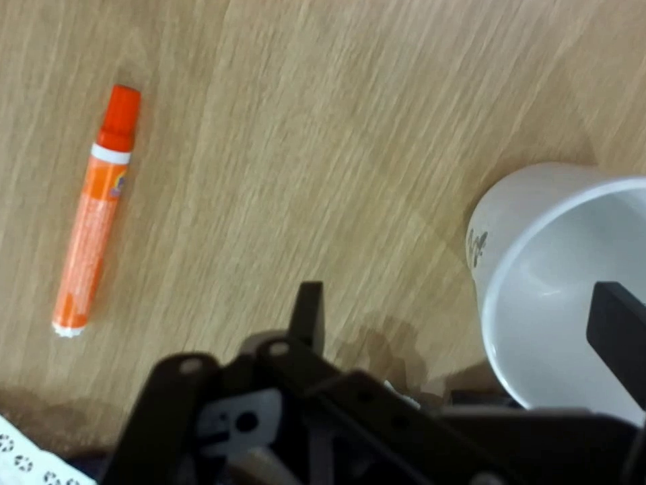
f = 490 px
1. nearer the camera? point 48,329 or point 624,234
point 624,234
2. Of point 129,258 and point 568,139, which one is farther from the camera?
point 129,258
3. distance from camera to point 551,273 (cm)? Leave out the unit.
23.4
